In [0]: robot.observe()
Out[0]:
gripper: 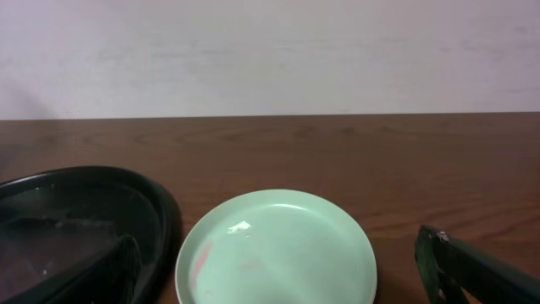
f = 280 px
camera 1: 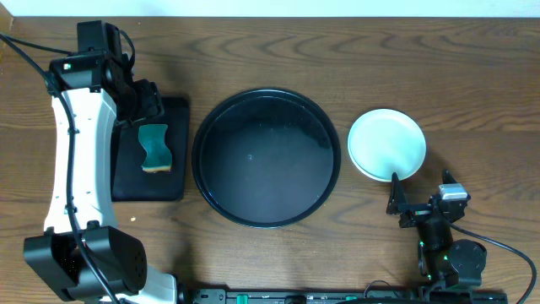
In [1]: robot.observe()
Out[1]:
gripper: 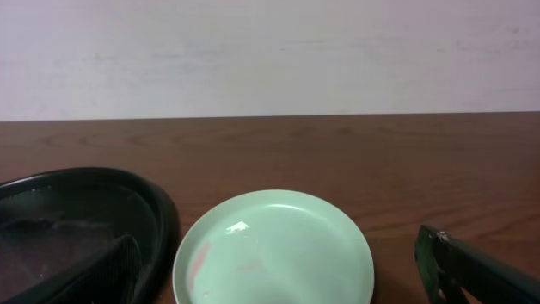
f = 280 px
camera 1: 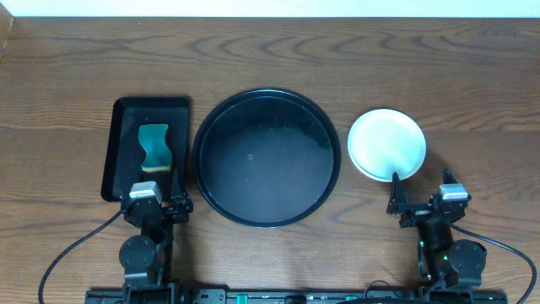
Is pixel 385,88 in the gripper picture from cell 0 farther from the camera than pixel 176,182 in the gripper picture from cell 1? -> Yep.
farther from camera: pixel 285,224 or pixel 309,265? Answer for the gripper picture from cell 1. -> Pixel 285,224.
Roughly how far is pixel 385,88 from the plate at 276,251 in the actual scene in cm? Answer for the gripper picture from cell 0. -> About 43.2 centimetres.
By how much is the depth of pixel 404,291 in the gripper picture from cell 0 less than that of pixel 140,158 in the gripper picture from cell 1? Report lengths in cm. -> 22.9 centimetres.
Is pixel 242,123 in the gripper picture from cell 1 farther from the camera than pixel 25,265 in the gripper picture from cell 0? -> Yep.
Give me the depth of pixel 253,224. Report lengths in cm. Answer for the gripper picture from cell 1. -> About 32.5 centimetres.
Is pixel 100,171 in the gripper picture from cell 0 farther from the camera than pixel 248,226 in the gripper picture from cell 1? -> Yep.
